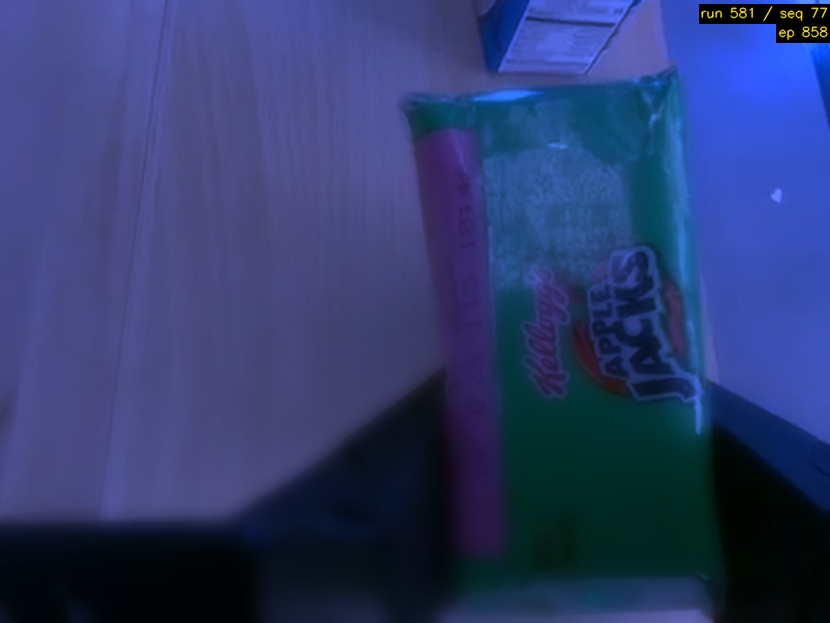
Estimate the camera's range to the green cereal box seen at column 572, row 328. It's 7.7 cm away.
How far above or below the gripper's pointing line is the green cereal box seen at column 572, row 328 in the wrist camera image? 2.3 cm up relative to the gripper axis.
